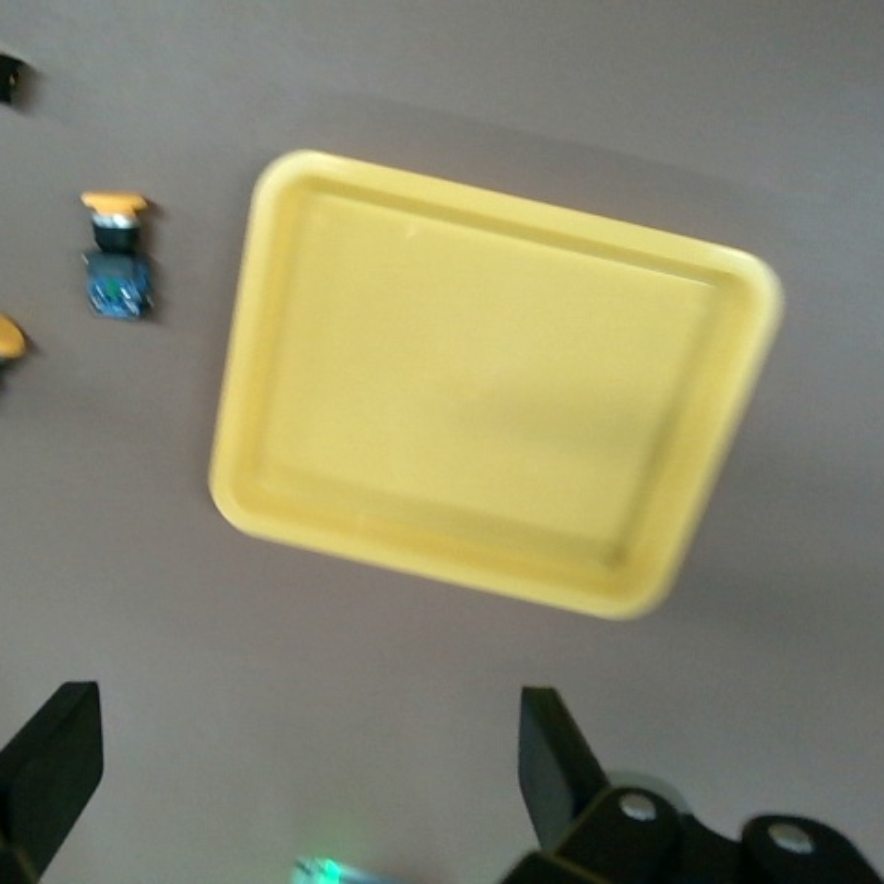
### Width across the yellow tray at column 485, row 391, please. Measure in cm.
33.8 cm

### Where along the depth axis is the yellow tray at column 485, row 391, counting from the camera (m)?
0.499 m

